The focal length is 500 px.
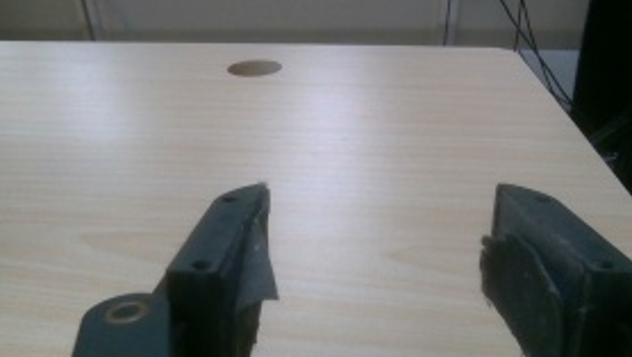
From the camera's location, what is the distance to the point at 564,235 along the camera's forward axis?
0.08m

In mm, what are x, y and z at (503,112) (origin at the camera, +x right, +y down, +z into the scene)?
(140, -49, 364)

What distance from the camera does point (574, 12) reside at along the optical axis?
5.053 ft

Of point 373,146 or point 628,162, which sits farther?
point 628,162

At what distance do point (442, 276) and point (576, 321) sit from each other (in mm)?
143

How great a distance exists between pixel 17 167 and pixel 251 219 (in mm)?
271

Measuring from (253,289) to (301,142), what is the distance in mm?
243

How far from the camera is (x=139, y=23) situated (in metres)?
1.69

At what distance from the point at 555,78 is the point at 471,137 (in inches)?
55.35

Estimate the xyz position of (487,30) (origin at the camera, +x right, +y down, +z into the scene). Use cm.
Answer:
(56.0, -48.1, 159.7)

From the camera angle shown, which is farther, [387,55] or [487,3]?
[487,3]

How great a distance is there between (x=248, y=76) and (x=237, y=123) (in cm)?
10.3

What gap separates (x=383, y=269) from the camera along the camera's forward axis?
0.22 metres

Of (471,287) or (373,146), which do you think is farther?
(373,146)

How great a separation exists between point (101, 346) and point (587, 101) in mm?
1466

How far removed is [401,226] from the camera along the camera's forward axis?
0.24 metres

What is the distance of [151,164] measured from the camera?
302 mm

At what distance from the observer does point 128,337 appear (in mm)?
64

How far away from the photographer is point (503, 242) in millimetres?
93

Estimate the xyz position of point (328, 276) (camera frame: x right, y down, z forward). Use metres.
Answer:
(0.006, 0.042, 0.213)

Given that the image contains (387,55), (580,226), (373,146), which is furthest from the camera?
(387,55)

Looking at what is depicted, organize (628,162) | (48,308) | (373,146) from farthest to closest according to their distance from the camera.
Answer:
1. (628,162)
2. (373,146)
3. (48,308)

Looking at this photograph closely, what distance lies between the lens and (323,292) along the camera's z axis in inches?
8.05
